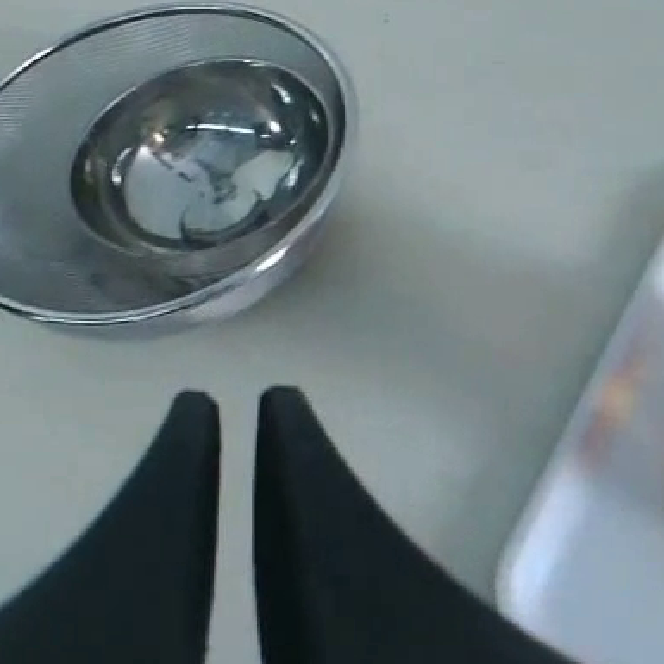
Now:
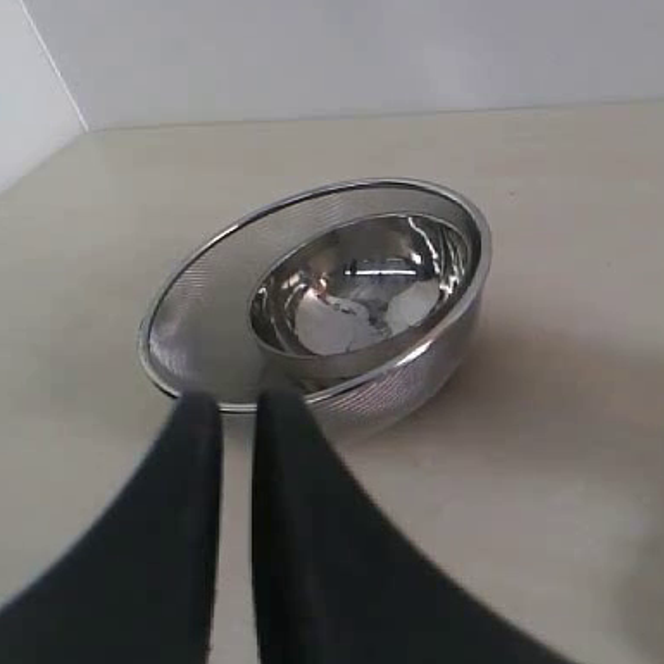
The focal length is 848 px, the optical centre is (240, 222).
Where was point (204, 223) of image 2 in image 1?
[30, 3]
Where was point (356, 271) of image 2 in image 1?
[199, 124]
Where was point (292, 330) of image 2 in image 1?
[119, 194]
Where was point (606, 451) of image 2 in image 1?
[446, 370]
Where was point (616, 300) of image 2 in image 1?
[482, 181]
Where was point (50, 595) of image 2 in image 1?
on the gripper
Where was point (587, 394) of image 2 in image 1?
[436, 297]
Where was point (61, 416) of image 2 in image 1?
out of view
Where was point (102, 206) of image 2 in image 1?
out of view
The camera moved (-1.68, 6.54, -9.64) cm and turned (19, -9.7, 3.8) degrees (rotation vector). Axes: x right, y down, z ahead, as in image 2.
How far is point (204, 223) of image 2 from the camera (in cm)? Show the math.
In image 1: (30, 3)
Lens distortion: small
Corrected for the turn = (30, 3) rotated by (-19, 9.7, -3.8) degrees = (178, 300)
Shift in y = 300 - 223 = 77 px
Pixels from centre = 300 - 222 = 78 px
Depth = (focal length * move down - pixels from centre * move ahead) / shift = (848 * 6.54 - 78 * (-9.64)) / 77 = (5545.92 - (-751.92)) / 77 = 6297.84 / 77 = 81.8 cm
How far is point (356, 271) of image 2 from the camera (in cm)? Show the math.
In image 1: (199, 124)
Lens distortion: small
Corrected for the turn = (199, 124) rotated by (-19, 9.7, -3.8) degrees = (348, 407)
Shift in y = 407 - 271 = 136 px
Pixels from centre = 407 - 222 = 185 px
Depth = (focal length * move down - pixels from centre * move ahead) / shift = (848 * 6.54 - 185 * (-9.64)) / 136 = (5545.92 - (-1783.4)) / 136 = 7329.32 / 136 = 53.9 cm
